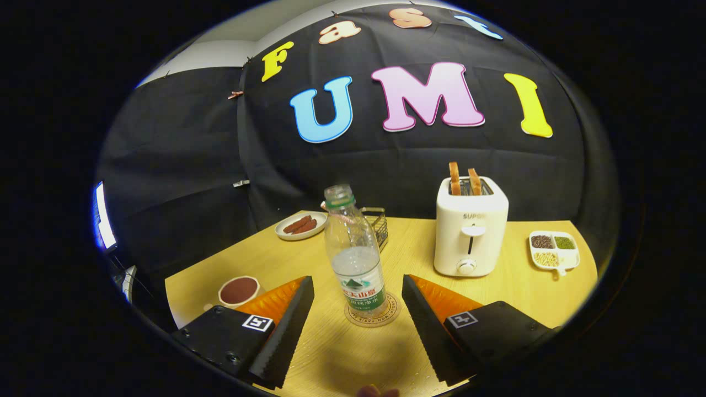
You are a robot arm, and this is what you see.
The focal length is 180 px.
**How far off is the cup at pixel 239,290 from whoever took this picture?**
The estimated depth of the cup at pixel 239,290 from the camera is 0.218m.

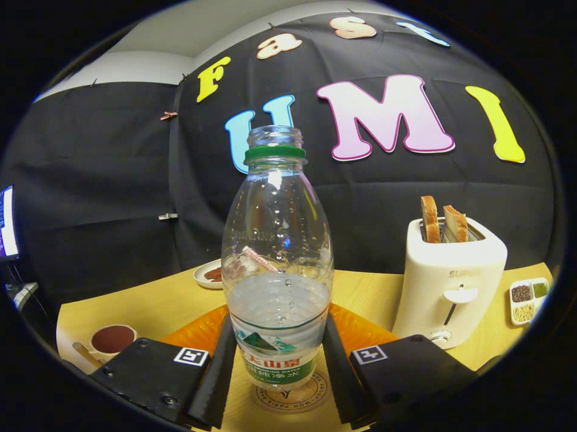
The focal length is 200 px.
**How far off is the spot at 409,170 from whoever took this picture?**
The estimated depth of the spot at 409,170 from the camera is 0.401m.

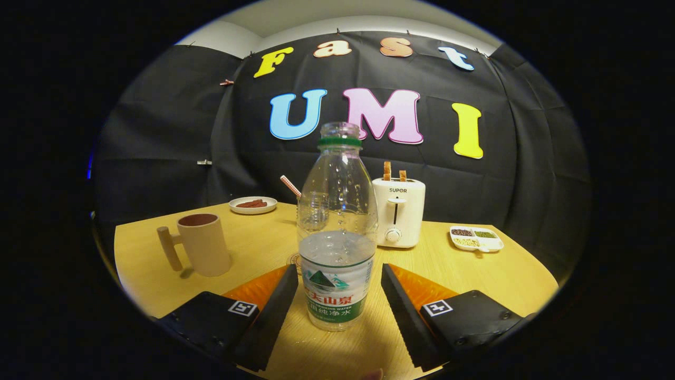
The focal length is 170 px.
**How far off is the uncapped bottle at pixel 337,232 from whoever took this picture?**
The estimated depth of the uncapped bottle at pixel 337,232 from the camera is 0.113m.

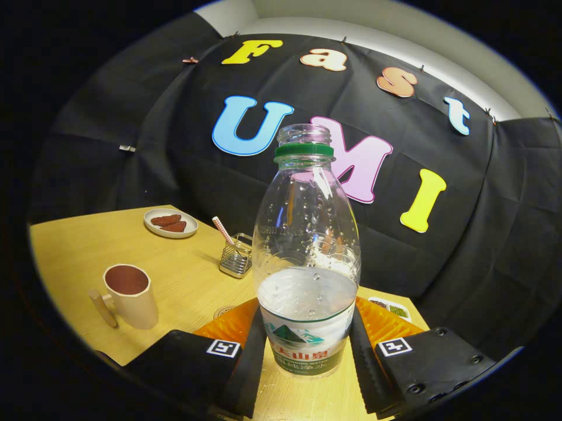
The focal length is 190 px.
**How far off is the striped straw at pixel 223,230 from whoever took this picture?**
The estimated depth of the striped straw at pixel 223,230 from the camera is 0.425m.

